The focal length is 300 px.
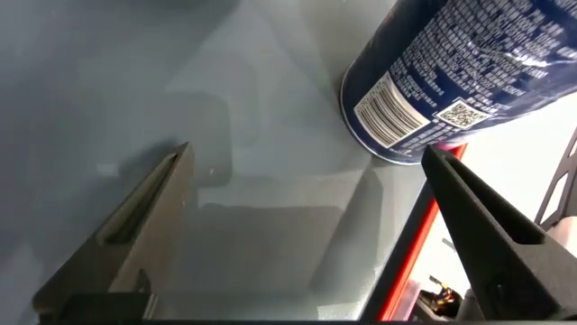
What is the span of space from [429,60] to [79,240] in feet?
0.520

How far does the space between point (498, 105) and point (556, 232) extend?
0.353 meters

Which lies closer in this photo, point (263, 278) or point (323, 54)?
point (263, 278)

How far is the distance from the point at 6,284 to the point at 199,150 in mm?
96

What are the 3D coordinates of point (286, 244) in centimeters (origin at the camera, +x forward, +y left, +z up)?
(13.7, 0.2, -3.6)

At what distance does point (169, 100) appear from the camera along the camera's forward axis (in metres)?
0.150

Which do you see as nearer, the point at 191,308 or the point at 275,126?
the point at 191,308

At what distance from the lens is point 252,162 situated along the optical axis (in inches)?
5.76

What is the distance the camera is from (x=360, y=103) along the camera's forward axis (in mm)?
140

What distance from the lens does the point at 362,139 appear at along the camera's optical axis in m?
0.150

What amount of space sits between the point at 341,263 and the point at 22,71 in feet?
0.598

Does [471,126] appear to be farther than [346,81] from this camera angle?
No

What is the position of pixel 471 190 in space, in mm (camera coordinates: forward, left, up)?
(105, -65, -8)

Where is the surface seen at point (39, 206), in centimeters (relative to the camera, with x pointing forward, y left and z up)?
(13.0, 11.2, -1.7)

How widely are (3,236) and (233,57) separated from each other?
0.439 ft

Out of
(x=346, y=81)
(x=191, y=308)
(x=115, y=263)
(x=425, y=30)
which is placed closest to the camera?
(x=115, y=263)

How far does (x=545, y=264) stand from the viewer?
0.074 metres

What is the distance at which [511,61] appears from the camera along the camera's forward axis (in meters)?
0.084

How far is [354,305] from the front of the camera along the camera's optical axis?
134mm

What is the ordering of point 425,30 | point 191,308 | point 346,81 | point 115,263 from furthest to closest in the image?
1. point 346,81
2. point 191,308
3. point 425,30
4. point 115,263

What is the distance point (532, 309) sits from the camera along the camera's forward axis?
72 mm

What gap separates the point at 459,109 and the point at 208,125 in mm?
111

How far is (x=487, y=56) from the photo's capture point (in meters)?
0.087
